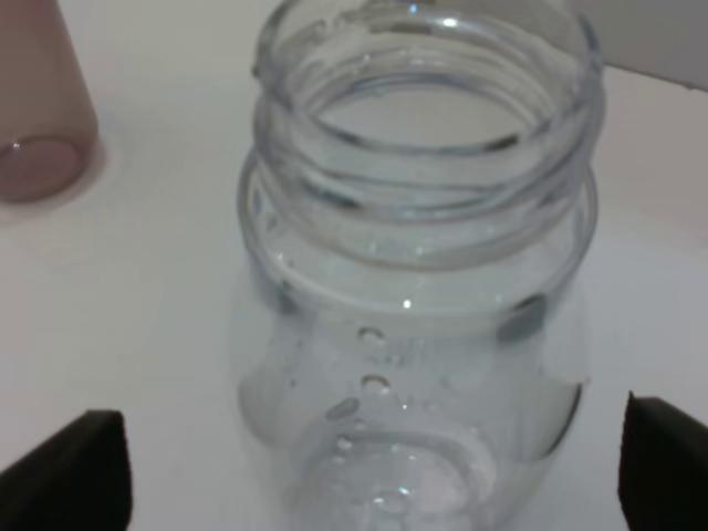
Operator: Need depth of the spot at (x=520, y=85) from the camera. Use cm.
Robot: The spot at (x=520, y=85) sits 35.6 cm from the camera.
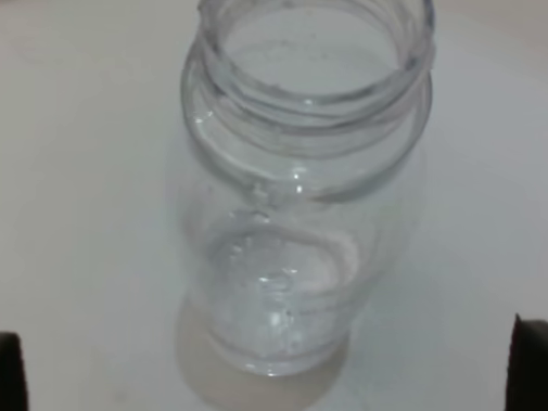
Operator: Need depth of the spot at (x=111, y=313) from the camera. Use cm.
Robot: The spot at (x=111, y=313) sits 24.6 cm from the camera.
